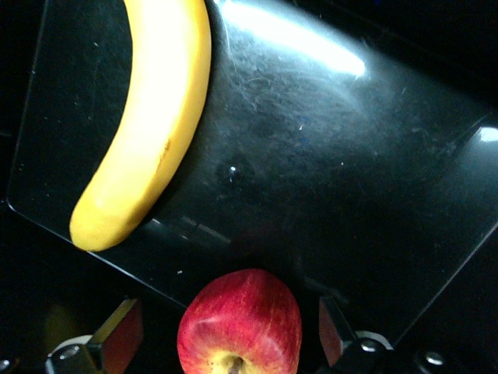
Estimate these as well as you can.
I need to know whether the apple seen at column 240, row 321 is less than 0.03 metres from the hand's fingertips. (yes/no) yes
